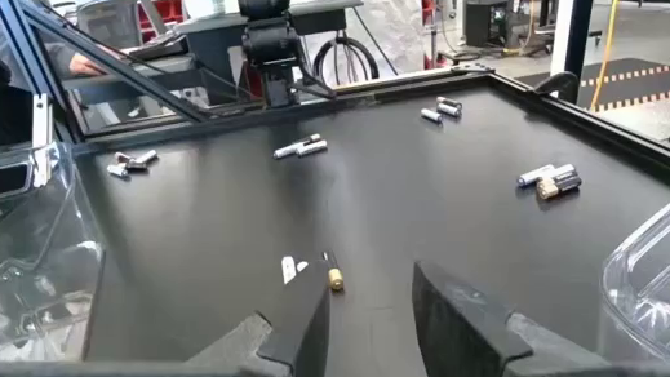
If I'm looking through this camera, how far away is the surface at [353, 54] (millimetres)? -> Approximately 1763 millimetres
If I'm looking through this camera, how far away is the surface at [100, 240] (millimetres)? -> Approximately 433 millimetres
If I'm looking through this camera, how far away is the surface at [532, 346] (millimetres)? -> Approximately 62 millimetres
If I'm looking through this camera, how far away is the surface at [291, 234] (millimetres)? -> Approximately 400 millimetres
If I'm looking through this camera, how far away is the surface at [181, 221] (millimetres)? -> Approximately 447 millimetres
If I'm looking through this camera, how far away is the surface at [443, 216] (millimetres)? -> Approximately 395 millimetres
